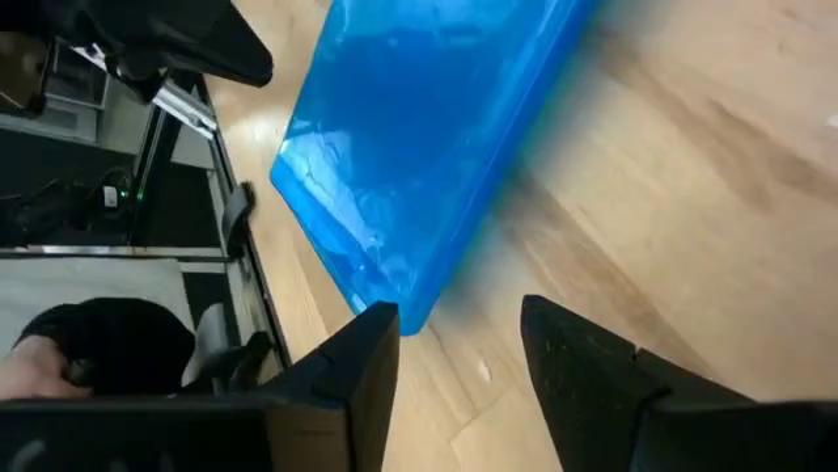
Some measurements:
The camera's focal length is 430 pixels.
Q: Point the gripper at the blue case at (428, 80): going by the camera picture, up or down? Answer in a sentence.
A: As shown by the wrist cam, the gripper reaches the blue case in aim by moving up.
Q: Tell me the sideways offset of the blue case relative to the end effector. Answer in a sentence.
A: The arm's lateral step to align the jaws with the blue case is 0.8 centimetres left.
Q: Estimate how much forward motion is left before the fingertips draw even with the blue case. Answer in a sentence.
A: Depth-wise, along the approach, the blue case lies in front of the fingers by 7.8 centimetres.
